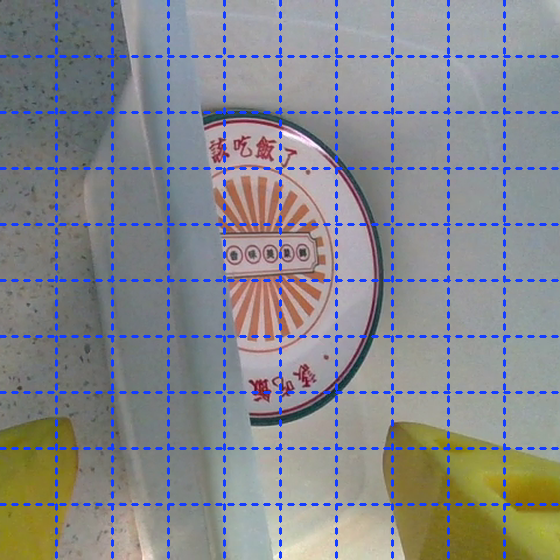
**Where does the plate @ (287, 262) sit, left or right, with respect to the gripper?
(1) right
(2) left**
1

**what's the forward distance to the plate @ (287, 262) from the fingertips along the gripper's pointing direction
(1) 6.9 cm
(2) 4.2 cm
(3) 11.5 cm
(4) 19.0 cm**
4

